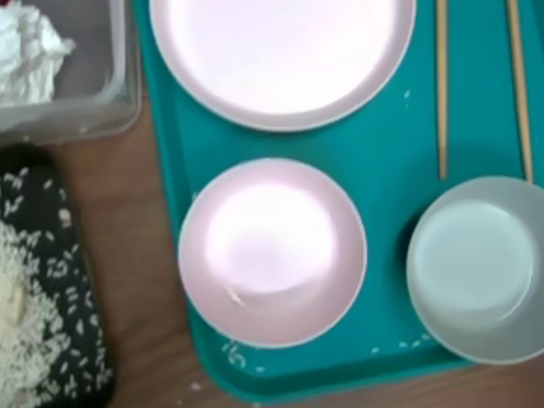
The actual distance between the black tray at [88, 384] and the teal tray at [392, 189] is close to 25.5 centimetres.
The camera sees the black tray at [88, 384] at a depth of 42.3 centimetres.
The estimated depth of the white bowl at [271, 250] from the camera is 41.8 centimetres.
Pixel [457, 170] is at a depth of 43.9 centimetres.
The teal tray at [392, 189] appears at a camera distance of 43.8 centimetres.
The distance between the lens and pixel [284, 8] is 43.8 centimetres.
